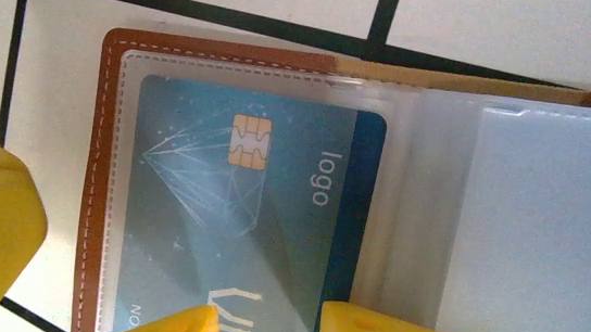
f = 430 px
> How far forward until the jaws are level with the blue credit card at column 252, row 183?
0.5 in
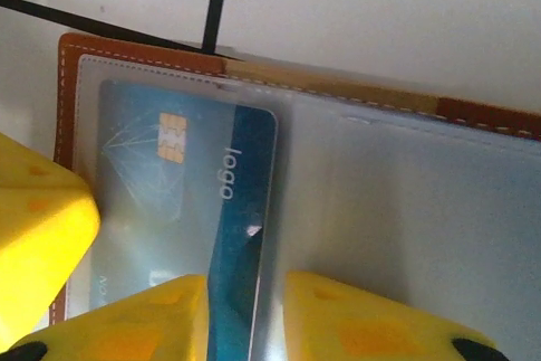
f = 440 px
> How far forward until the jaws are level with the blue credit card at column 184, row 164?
0.8 in
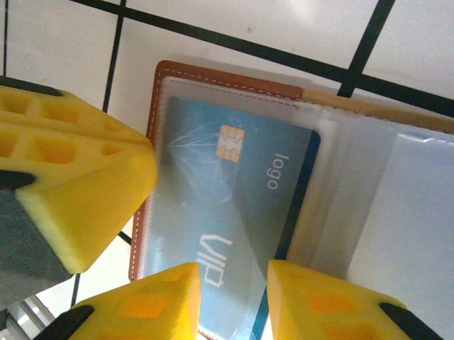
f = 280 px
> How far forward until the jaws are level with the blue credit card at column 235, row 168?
0.6 in
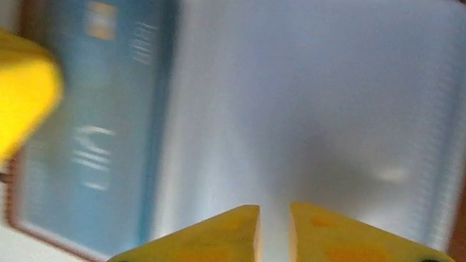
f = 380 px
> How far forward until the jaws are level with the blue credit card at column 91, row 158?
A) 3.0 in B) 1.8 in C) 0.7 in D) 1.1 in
D
